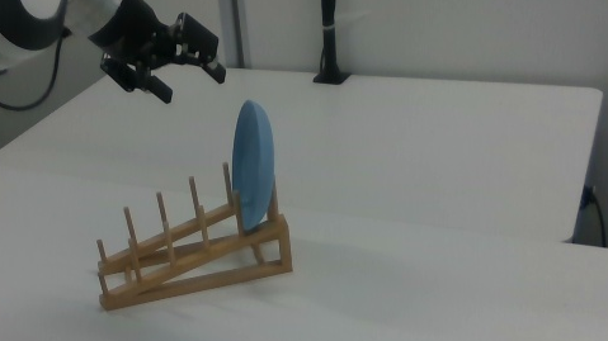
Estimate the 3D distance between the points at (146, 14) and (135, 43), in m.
0.036
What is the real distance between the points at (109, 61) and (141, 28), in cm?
9.6
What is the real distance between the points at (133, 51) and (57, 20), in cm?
14.0
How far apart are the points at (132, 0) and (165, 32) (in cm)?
5.5
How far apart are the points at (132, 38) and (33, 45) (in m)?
0.154
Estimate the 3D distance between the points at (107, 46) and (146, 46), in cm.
5.2
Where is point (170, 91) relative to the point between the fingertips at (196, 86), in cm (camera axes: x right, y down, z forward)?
-3.4, 0.1, 2.7
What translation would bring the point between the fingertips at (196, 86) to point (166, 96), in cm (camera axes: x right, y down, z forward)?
-3.9, 0.9, 1.9
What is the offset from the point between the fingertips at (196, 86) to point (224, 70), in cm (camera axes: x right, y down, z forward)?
3.6, -1.2, -4.2
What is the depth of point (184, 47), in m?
0.923
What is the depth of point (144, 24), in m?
0.878
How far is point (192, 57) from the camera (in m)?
0.919
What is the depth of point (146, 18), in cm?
88.1
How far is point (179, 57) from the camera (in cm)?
91.5
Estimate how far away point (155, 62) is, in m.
0.939
